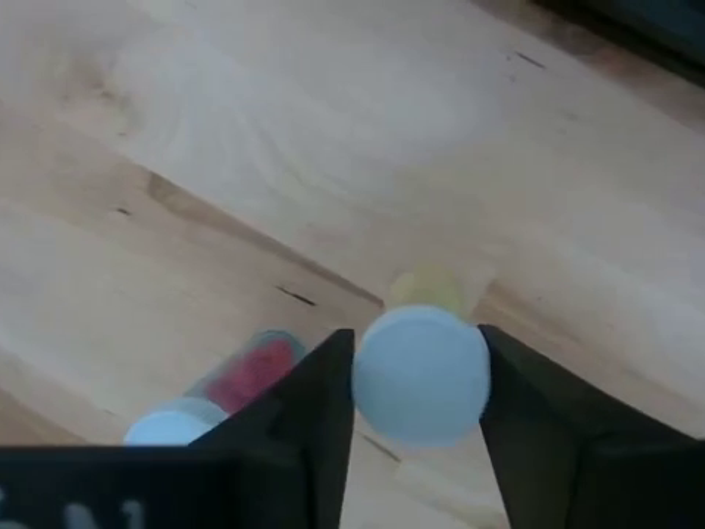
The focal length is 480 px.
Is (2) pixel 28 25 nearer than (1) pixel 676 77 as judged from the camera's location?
No

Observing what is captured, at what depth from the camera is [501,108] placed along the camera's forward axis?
0.130m

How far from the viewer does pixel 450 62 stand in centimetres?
13.0

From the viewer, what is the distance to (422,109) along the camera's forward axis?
0.134 meters

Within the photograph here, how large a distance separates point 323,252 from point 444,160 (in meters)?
0.045

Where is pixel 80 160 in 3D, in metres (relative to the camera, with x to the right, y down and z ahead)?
(-0.090, -0.034, 0.157)

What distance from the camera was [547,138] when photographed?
0.423 feet

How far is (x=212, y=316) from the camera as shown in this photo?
15.7 cm

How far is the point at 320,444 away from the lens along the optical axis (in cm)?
7.0

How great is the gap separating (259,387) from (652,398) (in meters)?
0.113

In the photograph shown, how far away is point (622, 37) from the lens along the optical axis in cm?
12.1

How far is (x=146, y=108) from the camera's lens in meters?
0.149

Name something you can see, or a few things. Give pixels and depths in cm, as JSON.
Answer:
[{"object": "small yellow bottle", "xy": [438, 284], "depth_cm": 14.1}, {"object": "red bottle", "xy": [244, 373], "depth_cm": 12.5}]

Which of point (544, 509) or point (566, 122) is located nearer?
point (544, 509)

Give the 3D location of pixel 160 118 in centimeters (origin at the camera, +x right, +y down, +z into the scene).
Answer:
(-6.0, -4.6, 14.9)

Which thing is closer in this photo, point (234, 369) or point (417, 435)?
point (417, 435)

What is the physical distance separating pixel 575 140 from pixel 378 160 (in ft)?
0.179

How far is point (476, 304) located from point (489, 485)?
0.196ft
